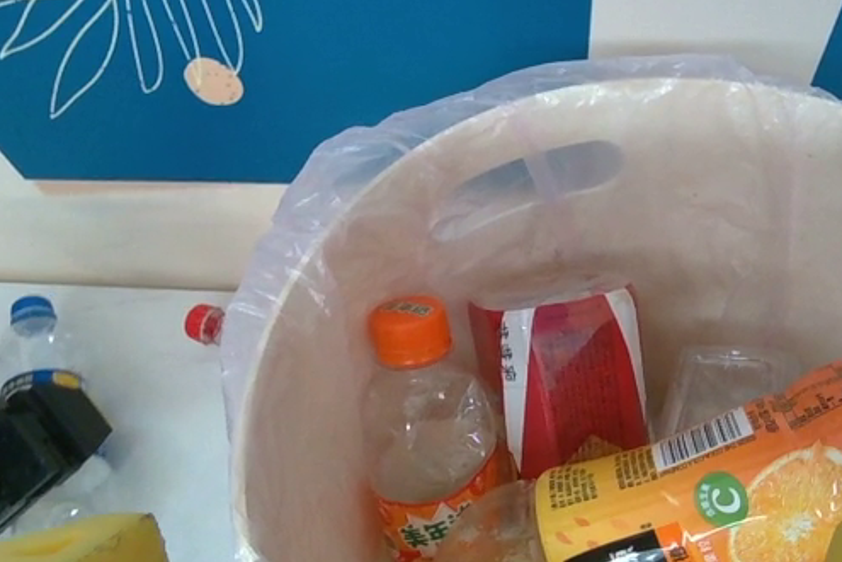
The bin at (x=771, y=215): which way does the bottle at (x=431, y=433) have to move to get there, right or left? Right
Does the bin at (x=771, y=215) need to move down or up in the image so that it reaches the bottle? Down
